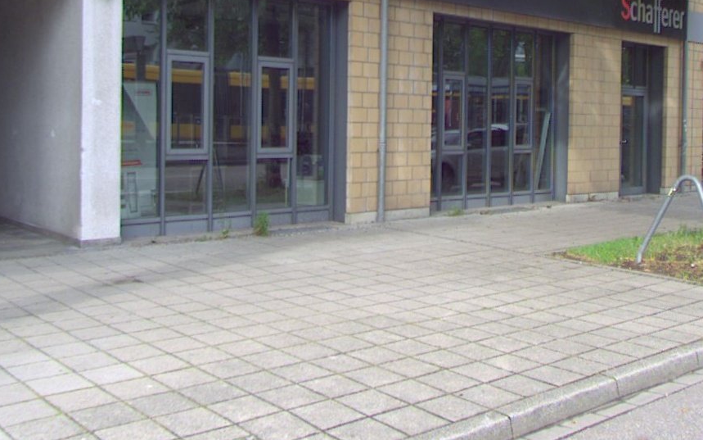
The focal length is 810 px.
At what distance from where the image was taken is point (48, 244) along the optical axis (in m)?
8.92

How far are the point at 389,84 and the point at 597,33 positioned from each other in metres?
5.33

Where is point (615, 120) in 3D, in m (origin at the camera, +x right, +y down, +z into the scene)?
(5.00, -1.83, 15.35)

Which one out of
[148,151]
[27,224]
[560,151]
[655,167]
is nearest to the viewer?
[27,224]

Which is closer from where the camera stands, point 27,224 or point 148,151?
point 27,224

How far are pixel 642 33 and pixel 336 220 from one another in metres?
8.21

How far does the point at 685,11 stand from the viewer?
16.5 m

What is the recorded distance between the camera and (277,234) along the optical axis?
9.98 m

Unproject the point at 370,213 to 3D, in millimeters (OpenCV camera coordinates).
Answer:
(263, -101, 11404)

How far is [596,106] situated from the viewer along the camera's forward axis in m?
14.9

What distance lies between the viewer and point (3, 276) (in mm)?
7218

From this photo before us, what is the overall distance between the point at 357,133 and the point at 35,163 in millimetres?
4181

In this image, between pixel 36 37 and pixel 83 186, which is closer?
pixel 83 186

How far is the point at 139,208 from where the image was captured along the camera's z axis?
10.8 metres

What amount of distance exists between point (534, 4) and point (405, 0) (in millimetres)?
2957

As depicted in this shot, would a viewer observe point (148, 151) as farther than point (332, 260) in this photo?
Yes

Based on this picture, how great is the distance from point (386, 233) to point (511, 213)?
3.15 meters

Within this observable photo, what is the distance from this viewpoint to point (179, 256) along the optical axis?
27.4 feet

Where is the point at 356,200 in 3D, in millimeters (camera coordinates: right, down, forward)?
(69, -268, 11235)

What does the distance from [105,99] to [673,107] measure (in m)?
12.3

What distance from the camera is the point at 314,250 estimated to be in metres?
8.84

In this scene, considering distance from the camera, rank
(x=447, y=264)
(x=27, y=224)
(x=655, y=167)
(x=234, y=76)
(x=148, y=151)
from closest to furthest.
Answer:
(x=447, y=264)
(x=27, y=224)
(x=148, y=151)
(x=655, y=167)
(x=234, y=76)

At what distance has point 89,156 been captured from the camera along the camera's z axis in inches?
344
